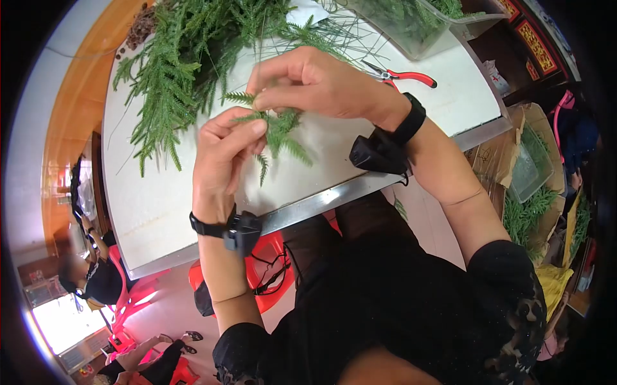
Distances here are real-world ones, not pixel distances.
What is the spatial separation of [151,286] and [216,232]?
1.893 metres

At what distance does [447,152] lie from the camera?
182 mm

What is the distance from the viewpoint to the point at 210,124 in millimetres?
185

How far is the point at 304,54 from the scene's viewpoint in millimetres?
131

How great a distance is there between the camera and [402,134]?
175mm

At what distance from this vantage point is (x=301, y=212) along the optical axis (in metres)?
0.285

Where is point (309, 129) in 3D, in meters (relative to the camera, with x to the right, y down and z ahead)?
(0.005, -0.097, 0.272)

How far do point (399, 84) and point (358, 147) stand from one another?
0.540 feet

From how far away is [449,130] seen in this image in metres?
0.240

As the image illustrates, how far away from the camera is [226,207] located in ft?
0.748

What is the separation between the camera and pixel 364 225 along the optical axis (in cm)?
48.3

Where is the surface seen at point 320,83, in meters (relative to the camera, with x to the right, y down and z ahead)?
(0.011, -0.091, 0.139)

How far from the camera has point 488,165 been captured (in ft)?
1.736

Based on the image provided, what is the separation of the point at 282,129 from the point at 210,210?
123 mm

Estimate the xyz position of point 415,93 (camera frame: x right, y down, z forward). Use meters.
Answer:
(0.173, -0.164, 0.243)

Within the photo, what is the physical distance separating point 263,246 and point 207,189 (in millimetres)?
688
